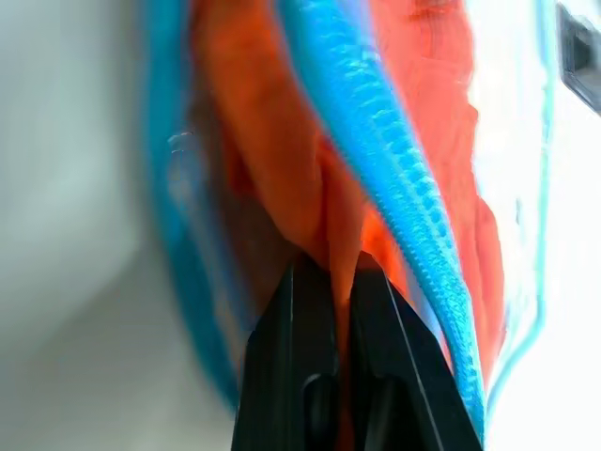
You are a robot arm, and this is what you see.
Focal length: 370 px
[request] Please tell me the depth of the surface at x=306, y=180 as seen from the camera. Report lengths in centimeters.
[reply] Looks like 7.6 cm.
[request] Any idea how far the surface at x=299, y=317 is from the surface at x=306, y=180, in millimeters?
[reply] Approximately 28 mm.
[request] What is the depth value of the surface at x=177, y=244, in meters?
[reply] Depth: 0.091 m.
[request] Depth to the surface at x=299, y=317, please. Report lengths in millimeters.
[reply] Its depth is about 63 mm.
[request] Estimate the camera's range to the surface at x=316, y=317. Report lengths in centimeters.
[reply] About 6.3 cm from the camera.
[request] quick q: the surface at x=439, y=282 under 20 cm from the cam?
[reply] Yes
